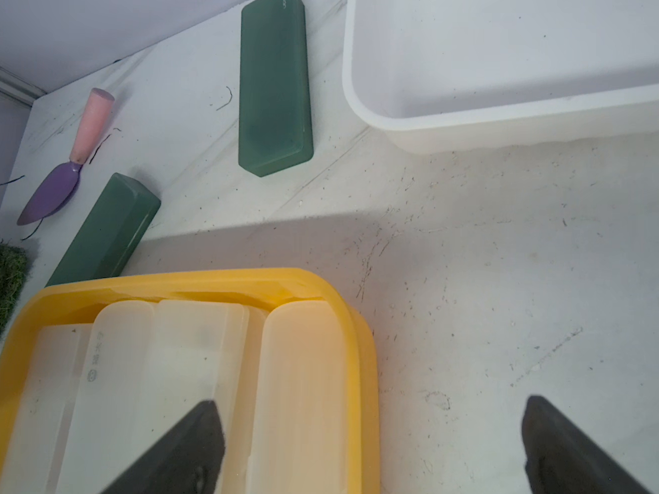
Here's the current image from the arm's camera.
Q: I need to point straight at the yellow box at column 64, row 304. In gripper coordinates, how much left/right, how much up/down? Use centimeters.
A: 28.0 cm to the left, 11.1 cm down.
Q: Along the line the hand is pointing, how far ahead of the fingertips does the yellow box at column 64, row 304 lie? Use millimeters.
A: 182 mm.
